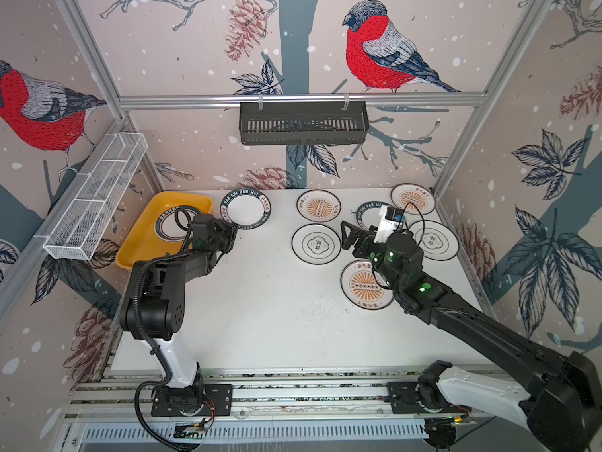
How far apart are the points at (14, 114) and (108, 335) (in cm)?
65.4
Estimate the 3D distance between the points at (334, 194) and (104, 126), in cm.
85.5
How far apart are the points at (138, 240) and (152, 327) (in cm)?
62.8
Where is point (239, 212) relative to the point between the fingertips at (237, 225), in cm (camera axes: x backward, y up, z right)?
-3.7, 4.6, 0.1
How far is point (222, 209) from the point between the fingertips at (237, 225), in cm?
8.1
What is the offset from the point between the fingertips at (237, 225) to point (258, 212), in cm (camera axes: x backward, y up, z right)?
-3.6, 4.3, 7.0
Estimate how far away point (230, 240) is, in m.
0.901
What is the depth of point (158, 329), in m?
0.493
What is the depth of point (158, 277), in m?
0.556
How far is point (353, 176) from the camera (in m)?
1.225
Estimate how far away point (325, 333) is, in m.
0.860
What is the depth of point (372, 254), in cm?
67.2
